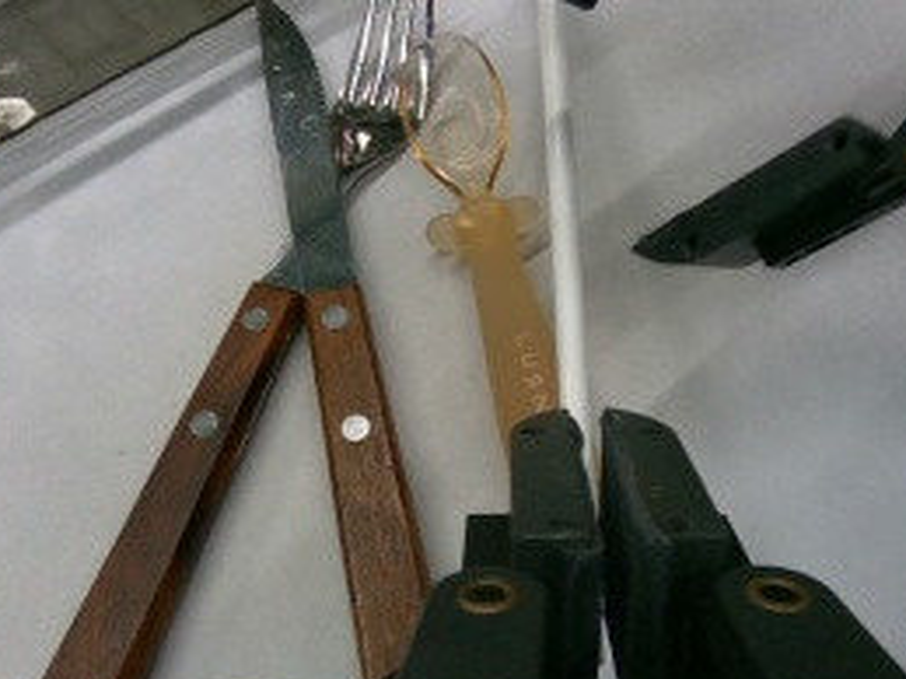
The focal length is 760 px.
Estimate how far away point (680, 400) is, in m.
0.170
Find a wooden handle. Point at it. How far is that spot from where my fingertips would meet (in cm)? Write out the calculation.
Where the fingertips would meet: pixel (588, 471), depth: about 11.4 cm
Wooden handle: pixel (99, 670), depth: about 13.6 cm
Ahead = object depth - fingertip depth = 13.6 - 11.4 = 2.2 cm
Right of the fingertips: about -8.6 cm
Down from the fingertips: about 3.8 cm
Straight-line distance = sqrt(ahead^2 + right^2 + down^2) = sqrt(2.2^2 + (-8.6)^2 + 3.8^2) = 9.7 cm
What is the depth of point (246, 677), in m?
0.145
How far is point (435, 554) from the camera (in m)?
0.155
